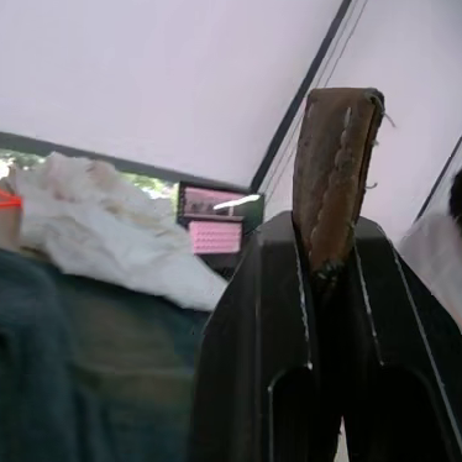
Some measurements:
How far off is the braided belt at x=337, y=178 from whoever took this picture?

Somewhere near 2.8 in.

